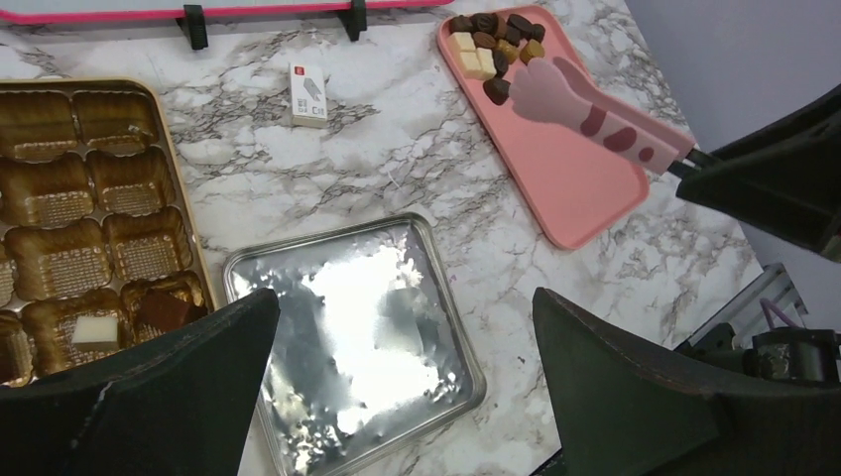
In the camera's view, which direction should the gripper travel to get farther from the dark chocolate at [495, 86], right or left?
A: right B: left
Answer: B
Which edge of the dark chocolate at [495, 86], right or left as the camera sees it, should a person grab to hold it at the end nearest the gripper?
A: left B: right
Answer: A
